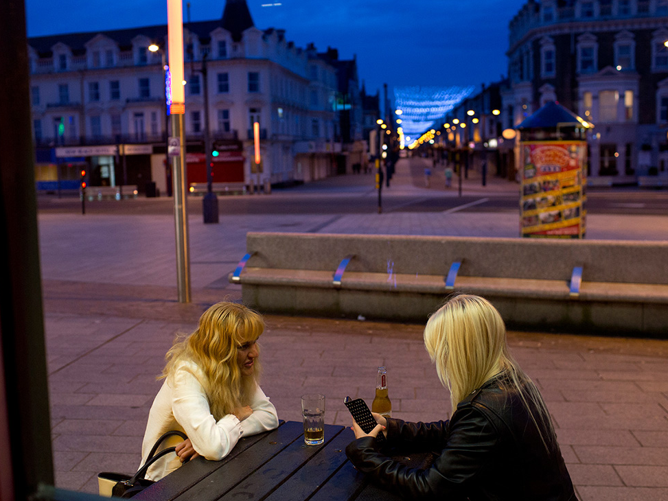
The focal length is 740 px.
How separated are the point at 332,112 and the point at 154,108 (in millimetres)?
26319

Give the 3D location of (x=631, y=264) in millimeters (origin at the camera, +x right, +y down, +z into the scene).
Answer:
(3299, 156, 8205)

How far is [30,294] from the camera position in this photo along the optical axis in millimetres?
1668

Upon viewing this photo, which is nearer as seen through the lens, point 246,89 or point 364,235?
point 364,235

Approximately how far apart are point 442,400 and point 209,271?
25.9 feet

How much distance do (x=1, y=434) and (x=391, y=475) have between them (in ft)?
4.66

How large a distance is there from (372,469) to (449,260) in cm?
639

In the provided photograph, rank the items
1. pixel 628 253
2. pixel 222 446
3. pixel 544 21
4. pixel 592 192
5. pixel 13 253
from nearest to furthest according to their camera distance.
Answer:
1. pixel 13 253
2. pixel 222 446
3. pixel 628 253
4. pixel 592 192
5. pixel 544 21

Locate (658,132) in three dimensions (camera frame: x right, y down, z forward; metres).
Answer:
(21.62, -7.84, 49.48)

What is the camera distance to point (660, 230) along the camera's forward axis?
18.9 meters

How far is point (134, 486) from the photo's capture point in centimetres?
300

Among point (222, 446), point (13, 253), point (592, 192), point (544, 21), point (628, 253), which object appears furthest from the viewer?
point (544, 21)

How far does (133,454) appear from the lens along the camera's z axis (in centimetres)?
480

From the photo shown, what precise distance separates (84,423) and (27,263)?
408 cm

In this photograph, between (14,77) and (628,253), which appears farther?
(628,253)

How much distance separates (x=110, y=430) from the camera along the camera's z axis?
17.1ft

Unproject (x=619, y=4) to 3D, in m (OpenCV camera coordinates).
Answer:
(18.33, -15.80, 47.82)

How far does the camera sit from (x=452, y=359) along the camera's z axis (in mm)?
2624

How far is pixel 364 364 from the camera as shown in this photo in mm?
6956

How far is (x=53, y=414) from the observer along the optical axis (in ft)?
18.5

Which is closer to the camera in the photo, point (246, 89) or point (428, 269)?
point (428, 269)

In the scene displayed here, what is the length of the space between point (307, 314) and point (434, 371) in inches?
111

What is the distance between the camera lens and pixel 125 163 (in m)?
56.8
